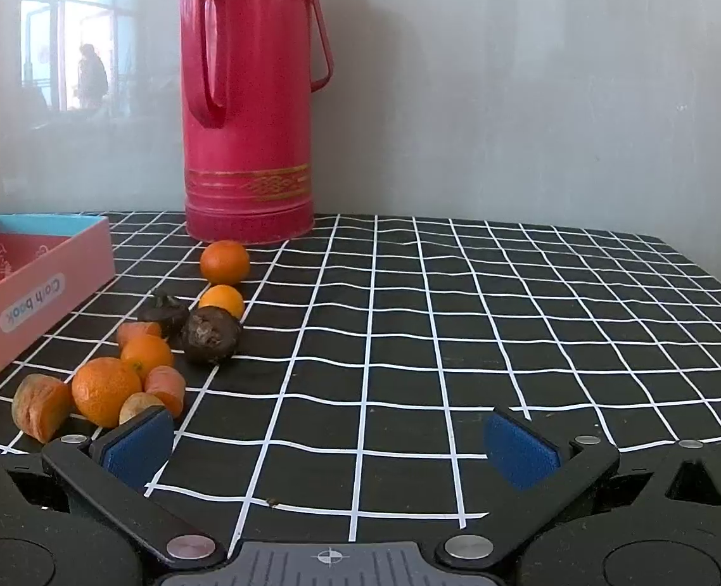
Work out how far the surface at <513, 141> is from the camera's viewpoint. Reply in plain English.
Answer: Maybe 22.6 inches.
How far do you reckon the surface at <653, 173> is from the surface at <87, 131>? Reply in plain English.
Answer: About 32.4 inches, straight-line.
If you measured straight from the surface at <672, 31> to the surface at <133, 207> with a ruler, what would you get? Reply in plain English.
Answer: 32.7 inches or so.
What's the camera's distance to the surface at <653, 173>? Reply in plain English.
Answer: I'd say 22.6 inches.
